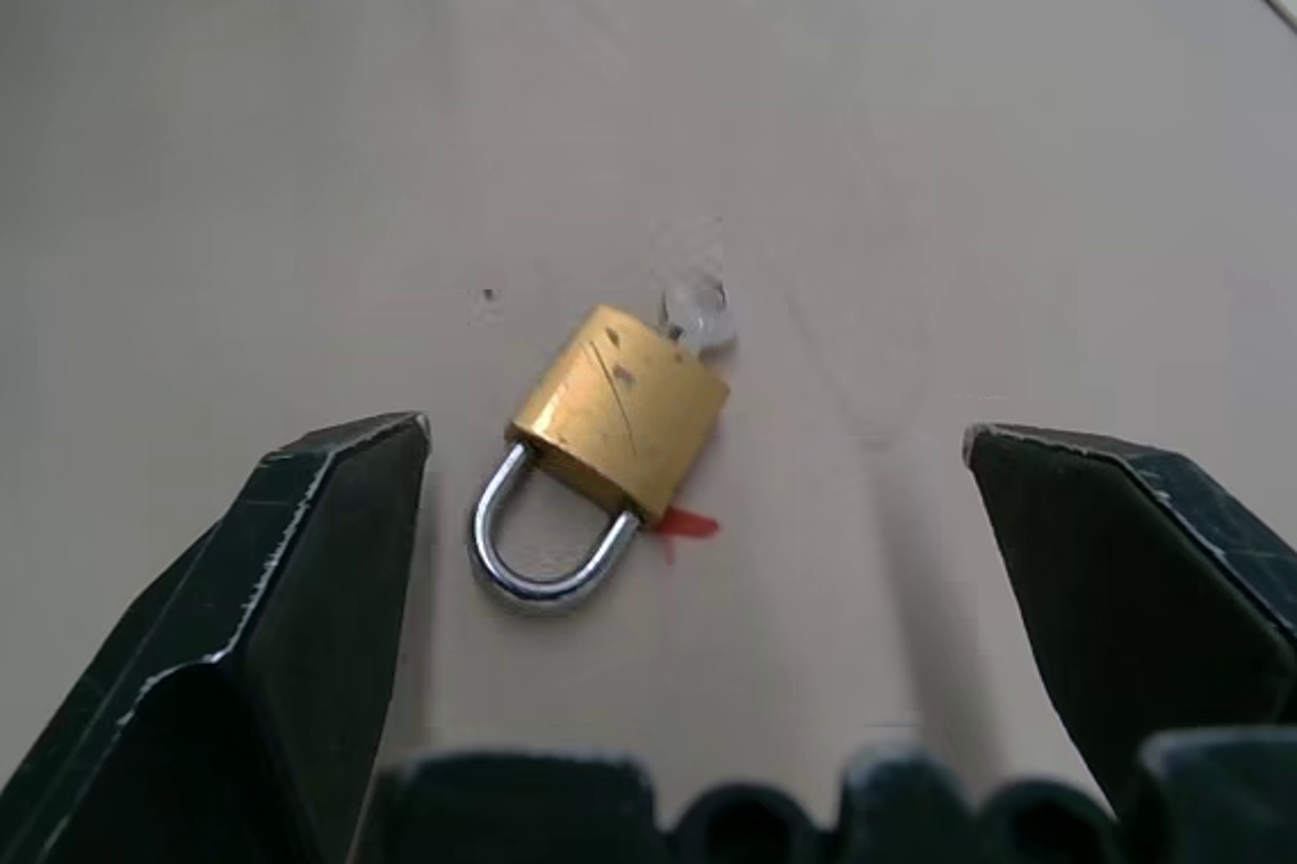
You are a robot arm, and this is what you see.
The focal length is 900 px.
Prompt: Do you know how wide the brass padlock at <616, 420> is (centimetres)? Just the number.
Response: 2.1

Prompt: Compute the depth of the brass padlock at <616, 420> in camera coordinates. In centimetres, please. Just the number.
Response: 11.1

